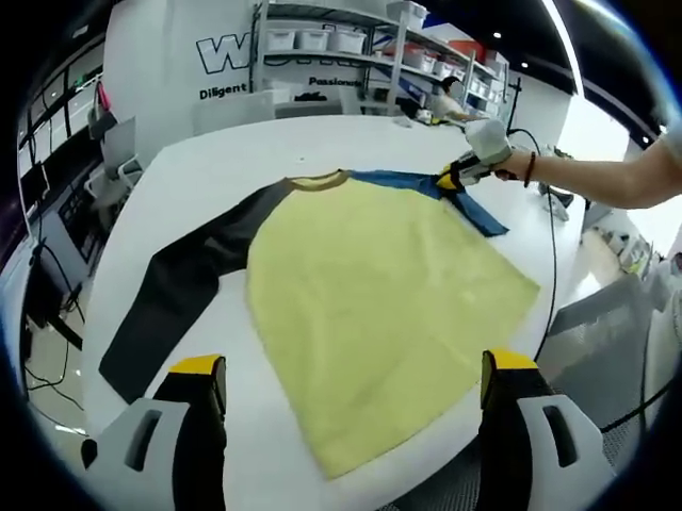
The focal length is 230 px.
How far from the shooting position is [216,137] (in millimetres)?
677

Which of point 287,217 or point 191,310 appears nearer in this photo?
point 191,310

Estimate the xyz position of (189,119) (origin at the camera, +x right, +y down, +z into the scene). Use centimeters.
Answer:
(-168.5, -146.2, 165.5)

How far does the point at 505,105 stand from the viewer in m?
1.449

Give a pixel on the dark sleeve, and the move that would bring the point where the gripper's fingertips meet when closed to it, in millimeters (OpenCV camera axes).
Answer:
(176, 287), offset (-194, -13, 82)

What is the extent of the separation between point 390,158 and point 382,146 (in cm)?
11.0

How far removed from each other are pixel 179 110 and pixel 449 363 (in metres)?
2.798

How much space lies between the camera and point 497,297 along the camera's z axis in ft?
0.818

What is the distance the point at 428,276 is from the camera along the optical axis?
26.6 centimetres

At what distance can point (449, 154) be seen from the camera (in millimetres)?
691

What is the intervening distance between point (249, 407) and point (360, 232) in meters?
0.252

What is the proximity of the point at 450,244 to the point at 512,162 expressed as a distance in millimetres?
195

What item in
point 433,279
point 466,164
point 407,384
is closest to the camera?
point 407,384

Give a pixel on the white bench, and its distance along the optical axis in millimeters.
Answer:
(213, 160), 505 millimeters

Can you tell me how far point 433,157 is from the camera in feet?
2.080

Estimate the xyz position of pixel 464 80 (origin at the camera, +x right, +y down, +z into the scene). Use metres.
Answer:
(1.869, -2.777, 2.389)

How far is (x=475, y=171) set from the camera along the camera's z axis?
13.46 inches

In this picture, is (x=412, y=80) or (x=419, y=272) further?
(x=412, y=80)

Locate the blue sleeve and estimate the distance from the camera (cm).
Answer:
(426, 186), 43.6 cm

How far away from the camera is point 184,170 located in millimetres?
462
